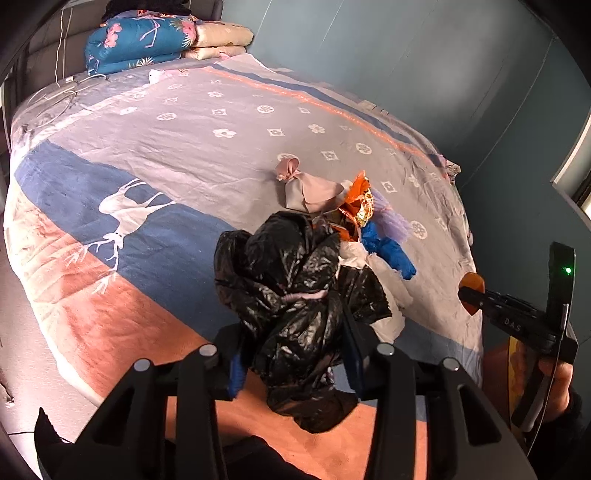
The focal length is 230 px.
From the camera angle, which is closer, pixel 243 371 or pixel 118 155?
pixel 243 371

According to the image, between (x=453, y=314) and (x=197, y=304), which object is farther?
(x=453, y=314)

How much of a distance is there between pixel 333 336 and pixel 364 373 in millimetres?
28

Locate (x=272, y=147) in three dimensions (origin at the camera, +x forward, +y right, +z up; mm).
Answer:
(425, -47, 209)

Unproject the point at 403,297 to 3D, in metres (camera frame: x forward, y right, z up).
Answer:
(0.259, 0.135, -0.058)

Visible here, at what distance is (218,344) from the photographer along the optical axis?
0.08m

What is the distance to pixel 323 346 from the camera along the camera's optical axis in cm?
9.1

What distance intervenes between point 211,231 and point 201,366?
206 millimetres

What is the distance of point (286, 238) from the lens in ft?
0.31

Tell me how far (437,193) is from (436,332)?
1.368 feet

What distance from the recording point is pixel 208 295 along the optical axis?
0.666 feet

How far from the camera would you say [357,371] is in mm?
69

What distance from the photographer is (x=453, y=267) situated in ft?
1.22

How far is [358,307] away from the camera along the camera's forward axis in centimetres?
13.2

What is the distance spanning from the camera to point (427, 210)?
47.0 centimetres

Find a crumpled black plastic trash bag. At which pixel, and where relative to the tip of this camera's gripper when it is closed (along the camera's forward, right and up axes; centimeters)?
(296,295), offset (-3.8, 0.0, 1.6)

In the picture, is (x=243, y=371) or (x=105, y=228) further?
(x=105, y=228)

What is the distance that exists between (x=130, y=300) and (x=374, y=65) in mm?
1806
